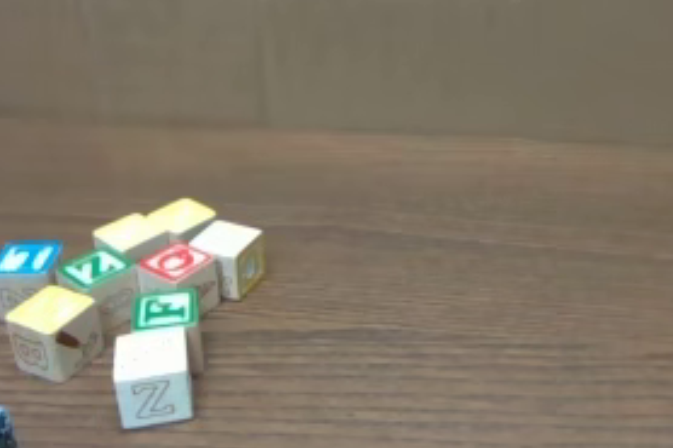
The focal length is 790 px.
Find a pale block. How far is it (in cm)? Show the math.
Position in the image: (151, 369)
Edge pixels: (148, 329), (156, 423)
Apparent size = sqrt((156 - 148)^2 + (423 - 329)^2) = 94 px
Physical size: about 4.1 cm
Depth = focal length * physical size / apparent size = 790 * 4.1 / 94 = 34.5 cm
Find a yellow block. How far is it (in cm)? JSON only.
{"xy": [54, 303], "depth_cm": 37.9}
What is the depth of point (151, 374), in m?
0.335
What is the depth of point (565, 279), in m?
0.455
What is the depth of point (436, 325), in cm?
41.4
